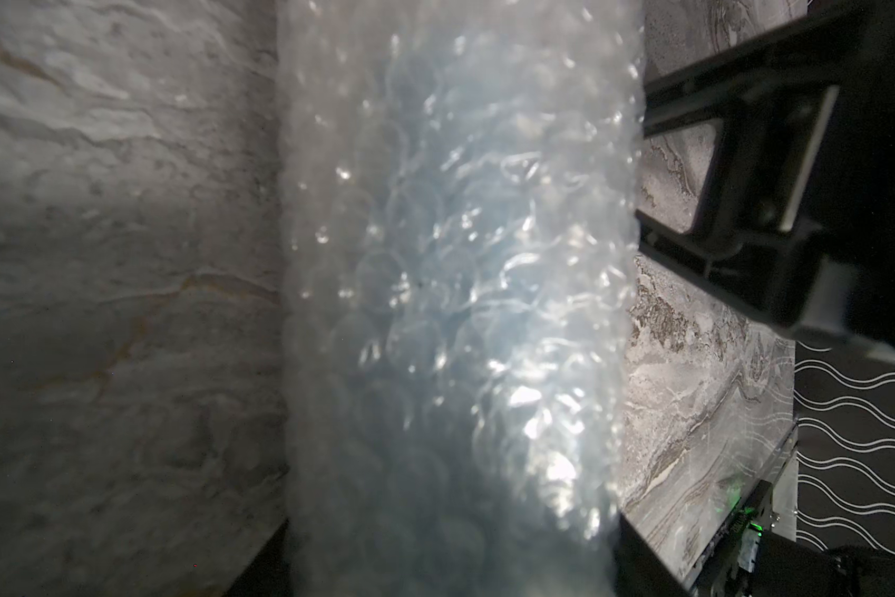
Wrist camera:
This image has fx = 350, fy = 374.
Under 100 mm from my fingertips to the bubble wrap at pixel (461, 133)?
yes
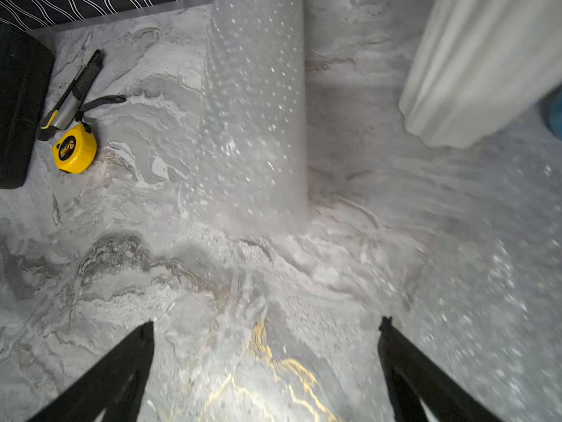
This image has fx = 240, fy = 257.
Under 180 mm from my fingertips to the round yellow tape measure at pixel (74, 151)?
no
